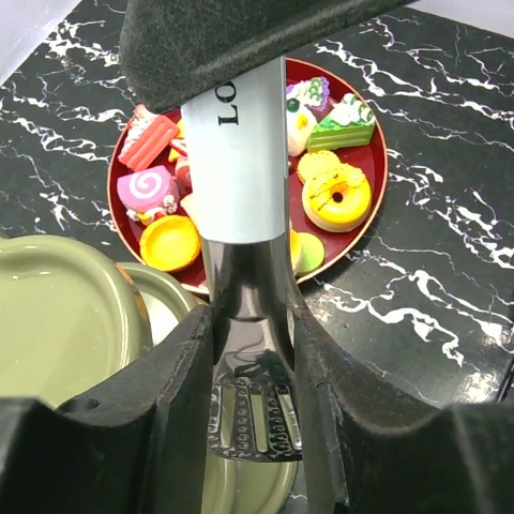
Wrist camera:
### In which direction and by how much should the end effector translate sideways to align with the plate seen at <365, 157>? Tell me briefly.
Approximately 12 centimetres to the right.

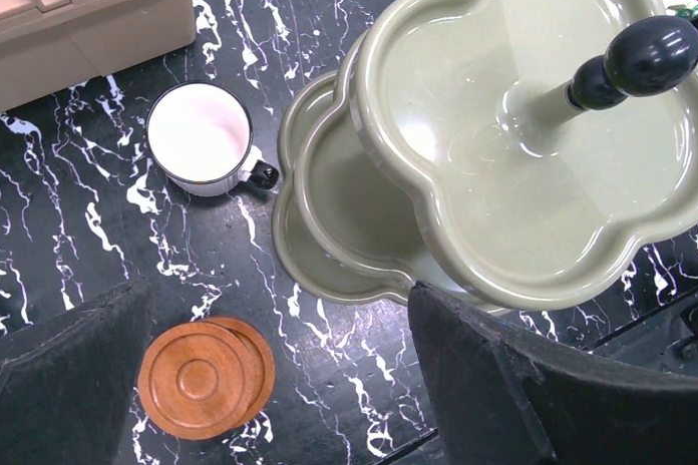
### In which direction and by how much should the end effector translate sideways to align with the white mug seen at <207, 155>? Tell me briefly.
Approximately 6 centimetres to the left.

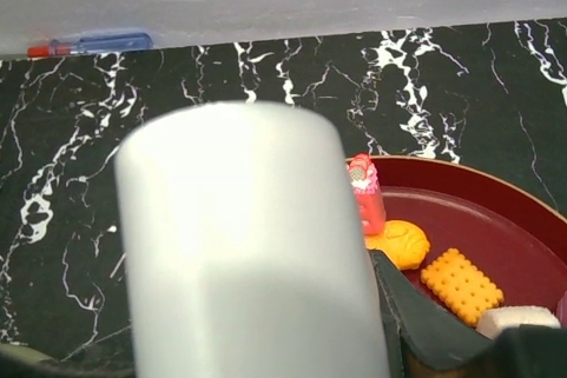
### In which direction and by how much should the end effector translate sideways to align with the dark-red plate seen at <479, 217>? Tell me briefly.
Approximately 11 centimetres to the right.

